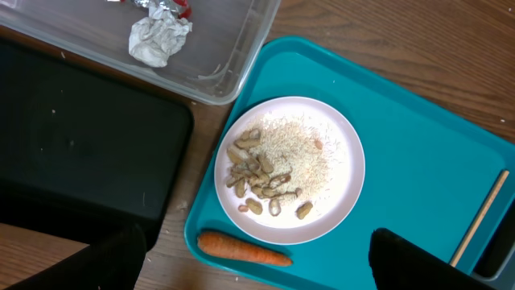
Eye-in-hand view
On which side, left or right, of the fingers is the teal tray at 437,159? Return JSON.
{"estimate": "right"}
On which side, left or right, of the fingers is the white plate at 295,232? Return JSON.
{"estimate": "right"}
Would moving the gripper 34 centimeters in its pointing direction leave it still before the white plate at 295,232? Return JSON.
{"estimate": false}
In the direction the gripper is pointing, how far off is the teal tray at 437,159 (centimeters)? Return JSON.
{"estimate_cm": 24.4}
